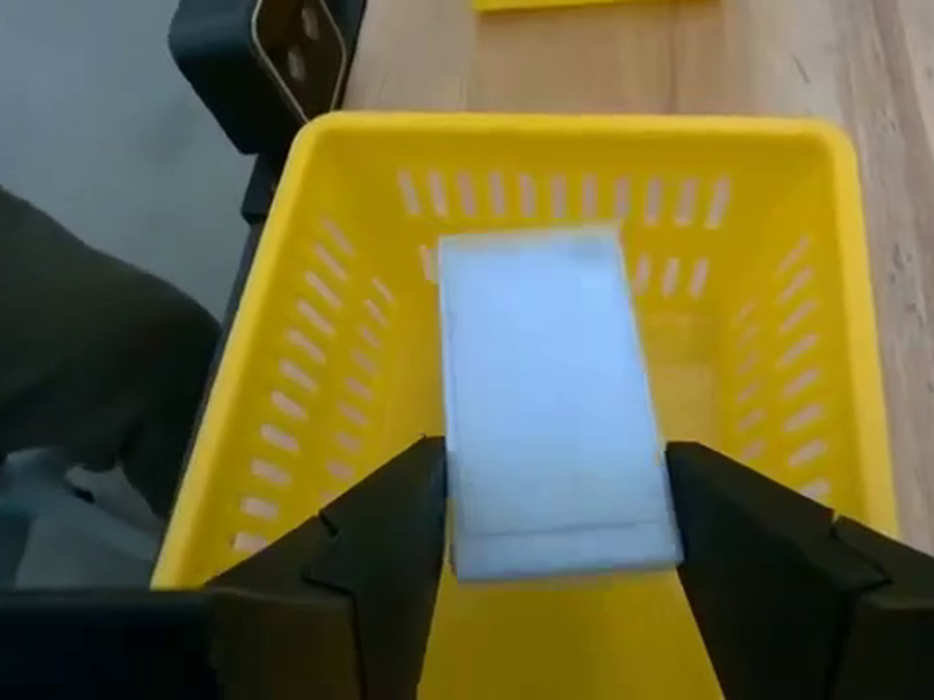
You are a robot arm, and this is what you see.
the pale white-blue flat block alignment move from the tool axis: Left: 2 mm; up: 14 mm.
camera range to the pale white-blue flat block: 101 mm.
